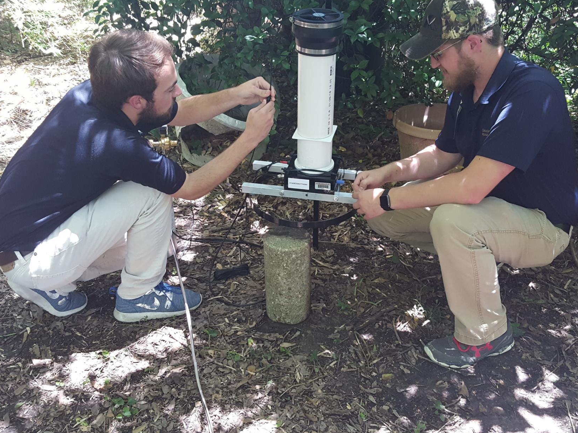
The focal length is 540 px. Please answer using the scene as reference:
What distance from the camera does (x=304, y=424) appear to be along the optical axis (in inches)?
94.3

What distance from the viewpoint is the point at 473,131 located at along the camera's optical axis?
102 inches

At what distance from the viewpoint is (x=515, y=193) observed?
256cm

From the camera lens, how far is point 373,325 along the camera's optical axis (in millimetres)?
2897

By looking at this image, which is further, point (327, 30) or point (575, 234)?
point (575, 234)

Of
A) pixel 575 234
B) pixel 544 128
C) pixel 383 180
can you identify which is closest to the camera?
pixel 544 128

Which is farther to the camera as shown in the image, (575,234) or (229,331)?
(575,234)

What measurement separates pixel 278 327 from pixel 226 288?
1.56 ft

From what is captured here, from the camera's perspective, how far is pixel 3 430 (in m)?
2.40

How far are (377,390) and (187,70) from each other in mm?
2793

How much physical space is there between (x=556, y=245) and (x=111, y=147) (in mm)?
2134

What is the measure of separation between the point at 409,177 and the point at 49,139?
1.83 m

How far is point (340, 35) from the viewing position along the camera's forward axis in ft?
8.04

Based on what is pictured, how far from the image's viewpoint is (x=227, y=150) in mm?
2718

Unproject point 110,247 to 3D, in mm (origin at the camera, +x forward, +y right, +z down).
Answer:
(2808, -927, 160)

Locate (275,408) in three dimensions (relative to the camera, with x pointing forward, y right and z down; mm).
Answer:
(2469, -63, 870)

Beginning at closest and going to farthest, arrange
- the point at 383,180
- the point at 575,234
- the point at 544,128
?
the point at 544,128
the point at 383,180
the point at 575,234

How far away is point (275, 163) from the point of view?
2890 mm

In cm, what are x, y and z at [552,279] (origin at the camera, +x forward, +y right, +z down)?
(320, 155, 37)

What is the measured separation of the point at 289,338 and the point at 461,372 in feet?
2.82

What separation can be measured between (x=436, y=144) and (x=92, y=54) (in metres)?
1.80

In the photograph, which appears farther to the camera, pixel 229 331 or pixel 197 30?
pixel 197 30

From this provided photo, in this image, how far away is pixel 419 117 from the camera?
3991 millimetres
